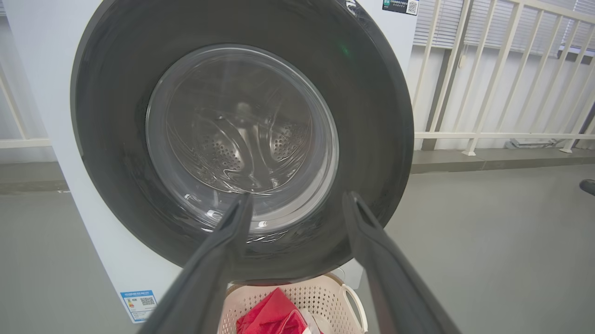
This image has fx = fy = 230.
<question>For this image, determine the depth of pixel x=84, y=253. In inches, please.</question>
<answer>Depth: 25.3 in.</answer>
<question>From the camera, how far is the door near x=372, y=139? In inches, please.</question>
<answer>It's 12.3 in away.</answer>
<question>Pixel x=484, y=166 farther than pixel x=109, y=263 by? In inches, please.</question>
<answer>Pixel x=484, y=166 is farther by 39.1 in.</answer>
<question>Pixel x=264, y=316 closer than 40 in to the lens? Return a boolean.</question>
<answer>true</answer>
